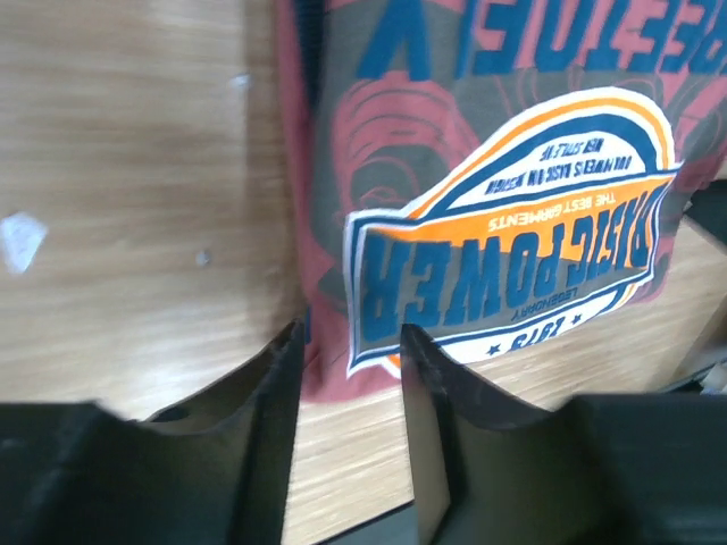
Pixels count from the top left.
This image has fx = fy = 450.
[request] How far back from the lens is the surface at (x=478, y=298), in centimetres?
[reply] approximately 16.6cm
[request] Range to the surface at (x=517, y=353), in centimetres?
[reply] approximately 27.7cm
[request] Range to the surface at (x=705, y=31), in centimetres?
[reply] approximately 15.6cm
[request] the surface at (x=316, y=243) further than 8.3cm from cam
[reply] yes
